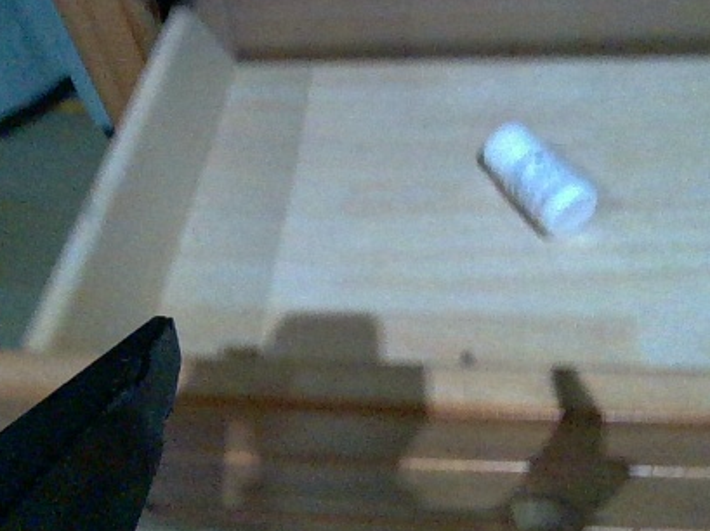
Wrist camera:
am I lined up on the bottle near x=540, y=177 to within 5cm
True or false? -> False
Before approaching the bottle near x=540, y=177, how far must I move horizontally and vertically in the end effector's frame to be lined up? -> 6.4cm to the right / 8.8cm down
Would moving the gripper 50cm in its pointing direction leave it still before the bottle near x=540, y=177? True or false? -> False
